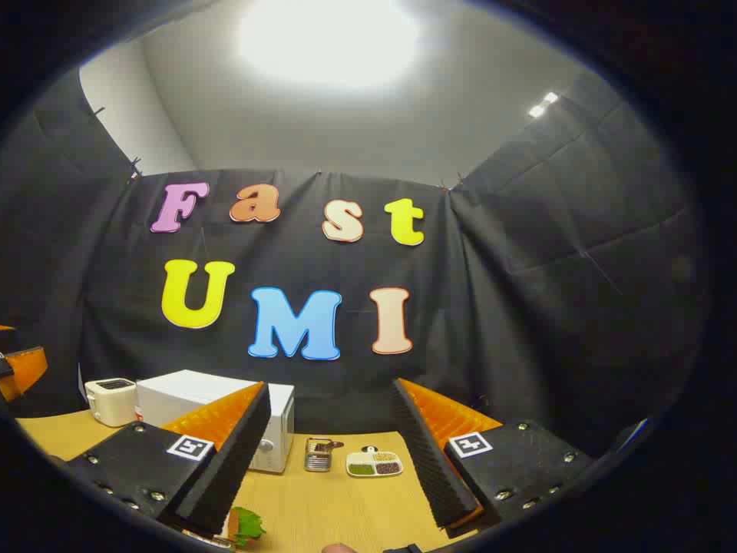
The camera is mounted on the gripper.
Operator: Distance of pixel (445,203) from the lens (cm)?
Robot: 119
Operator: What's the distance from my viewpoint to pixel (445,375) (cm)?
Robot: 89
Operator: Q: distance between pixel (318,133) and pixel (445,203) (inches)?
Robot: 64
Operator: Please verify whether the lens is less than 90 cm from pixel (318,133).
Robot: No.
